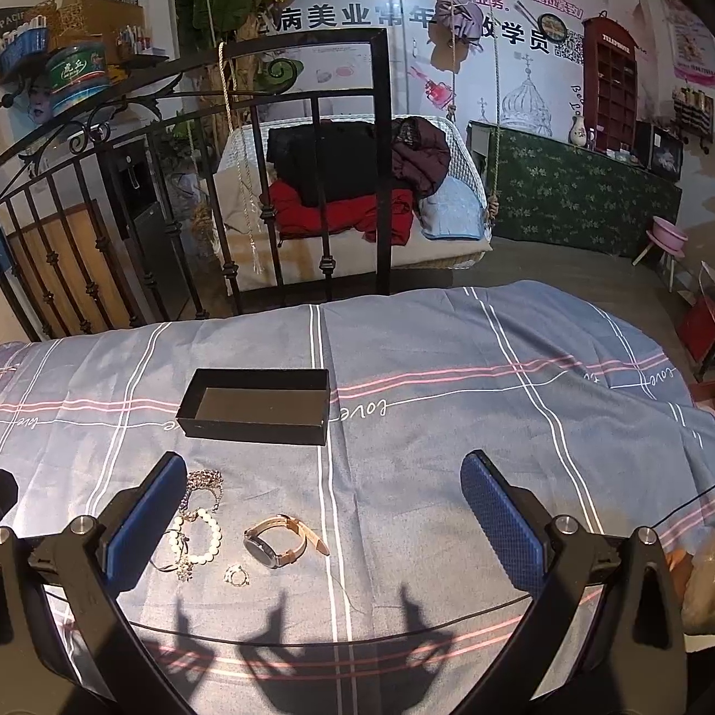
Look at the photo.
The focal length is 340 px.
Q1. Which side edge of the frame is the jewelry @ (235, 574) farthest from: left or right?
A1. right

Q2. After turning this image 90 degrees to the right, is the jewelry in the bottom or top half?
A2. top

